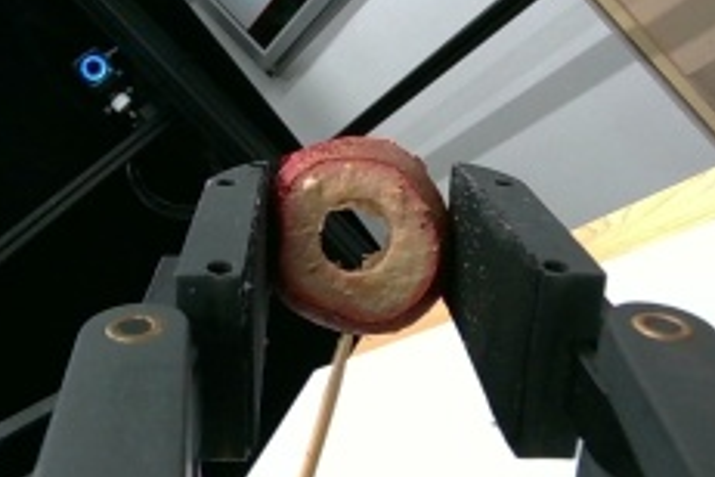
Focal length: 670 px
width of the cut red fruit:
1 in
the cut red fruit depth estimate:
4 in
